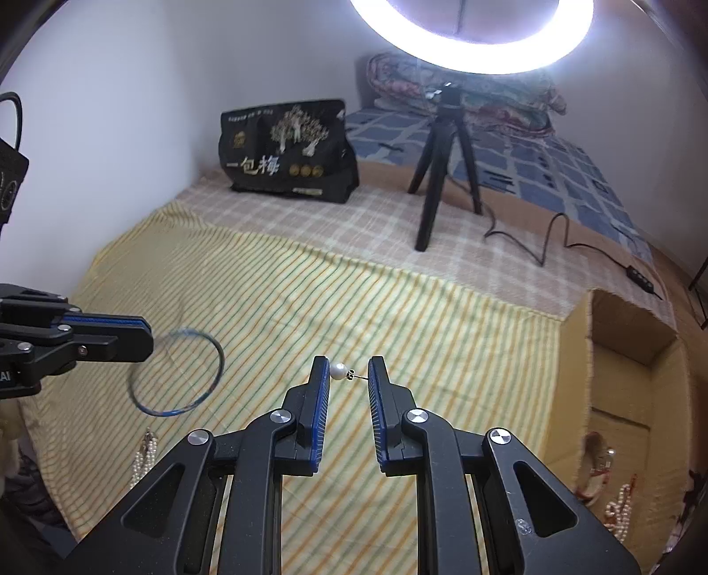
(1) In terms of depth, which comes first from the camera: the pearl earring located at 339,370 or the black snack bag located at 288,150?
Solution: The pearl earring.
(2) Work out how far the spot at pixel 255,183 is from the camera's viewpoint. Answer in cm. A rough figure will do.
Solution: Around 40 centimetres.
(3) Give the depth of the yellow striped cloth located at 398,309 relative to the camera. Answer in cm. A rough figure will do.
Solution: 25 centimetres or so.
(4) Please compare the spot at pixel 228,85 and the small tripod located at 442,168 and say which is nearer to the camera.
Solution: It's the small tripod located at 442,168.
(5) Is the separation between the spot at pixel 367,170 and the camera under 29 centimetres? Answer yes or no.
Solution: no
